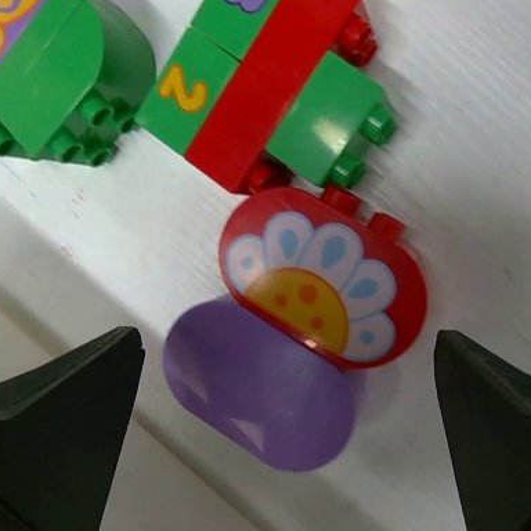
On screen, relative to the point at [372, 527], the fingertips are higher.
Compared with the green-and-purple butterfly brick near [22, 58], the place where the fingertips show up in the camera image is lower.
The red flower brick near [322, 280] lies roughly 2 cm from the fingertips.
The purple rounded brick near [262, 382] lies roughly 2 cm from the fingertips.
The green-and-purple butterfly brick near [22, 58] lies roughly 12 cm from the fingertips.
